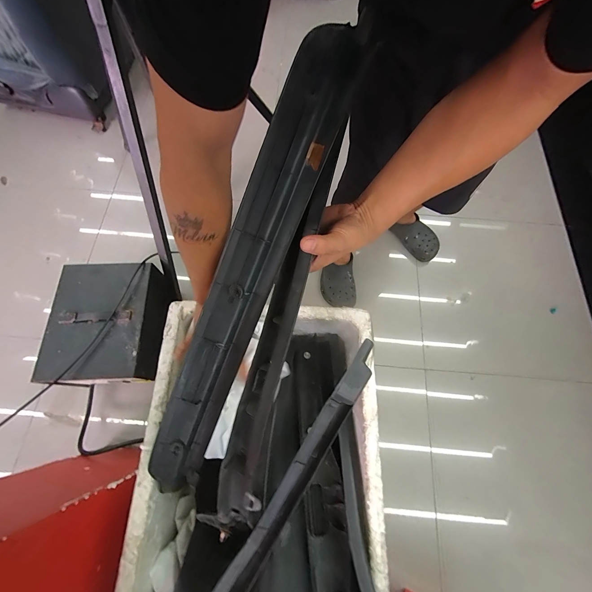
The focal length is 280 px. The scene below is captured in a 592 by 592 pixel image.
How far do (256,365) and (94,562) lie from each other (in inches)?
19.80

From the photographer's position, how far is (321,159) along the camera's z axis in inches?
13.82

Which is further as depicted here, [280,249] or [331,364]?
[331,364]

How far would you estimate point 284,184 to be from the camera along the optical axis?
0.35 metres

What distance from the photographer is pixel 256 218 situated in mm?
360

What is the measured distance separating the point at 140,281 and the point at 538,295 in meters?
1.42

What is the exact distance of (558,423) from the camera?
0.99m

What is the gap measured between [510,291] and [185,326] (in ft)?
4.25

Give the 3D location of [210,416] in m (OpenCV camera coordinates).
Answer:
(-0.132, 0.184, 0.425)

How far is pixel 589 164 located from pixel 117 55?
5.928 feet

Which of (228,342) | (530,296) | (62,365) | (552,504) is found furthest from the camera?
(530,296)

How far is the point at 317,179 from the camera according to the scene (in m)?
0.35

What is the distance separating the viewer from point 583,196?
49.40 inches

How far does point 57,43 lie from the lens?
3.107ft

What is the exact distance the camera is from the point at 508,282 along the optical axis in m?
1.20

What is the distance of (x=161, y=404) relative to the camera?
48.5 cm

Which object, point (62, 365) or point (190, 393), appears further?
point (62, 365)

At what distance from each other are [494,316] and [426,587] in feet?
3.17

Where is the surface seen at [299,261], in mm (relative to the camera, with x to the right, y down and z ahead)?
(4, -44, 354)

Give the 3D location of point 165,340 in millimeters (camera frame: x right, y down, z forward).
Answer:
(-246, 83, 518)

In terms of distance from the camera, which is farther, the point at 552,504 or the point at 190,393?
the point at 552,504

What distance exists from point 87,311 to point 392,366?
0.95 metres

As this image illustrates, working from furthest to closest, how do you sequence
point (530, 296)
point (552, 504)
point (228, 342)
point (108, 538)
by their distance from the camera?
point (530, 296) → point (552, 504) → point (108, 538) → point (228, 342)
